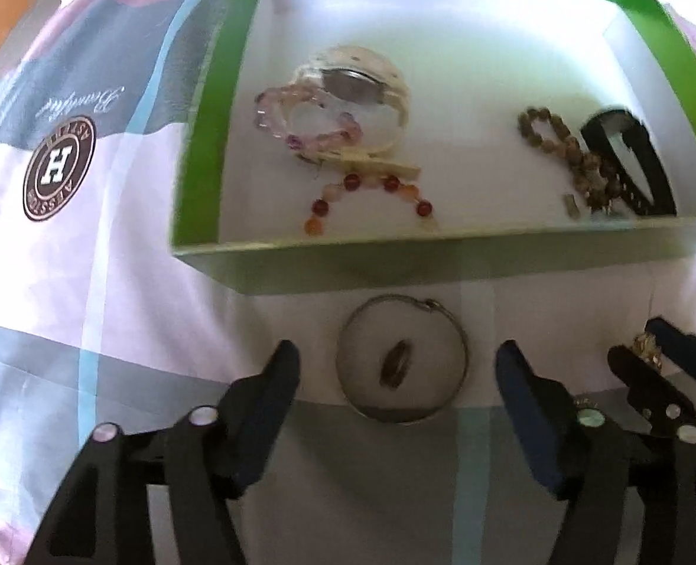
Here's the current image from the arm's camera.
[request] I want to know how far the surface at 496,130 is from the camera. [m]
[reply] 0.177 meters or so.
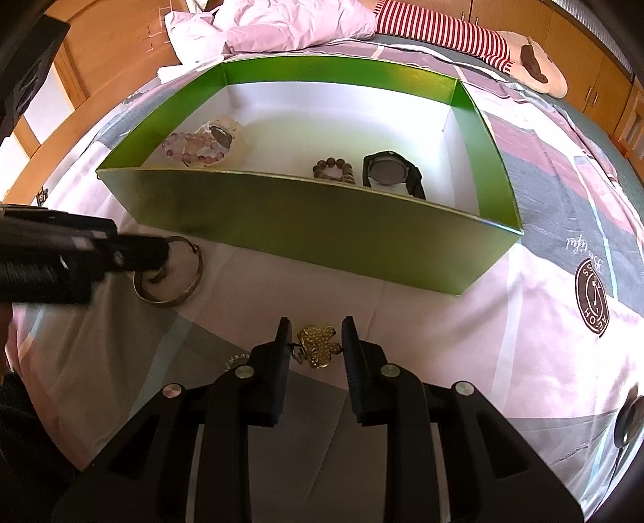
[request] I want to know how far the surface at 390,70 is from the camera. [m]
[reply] 0.185 meters or so.
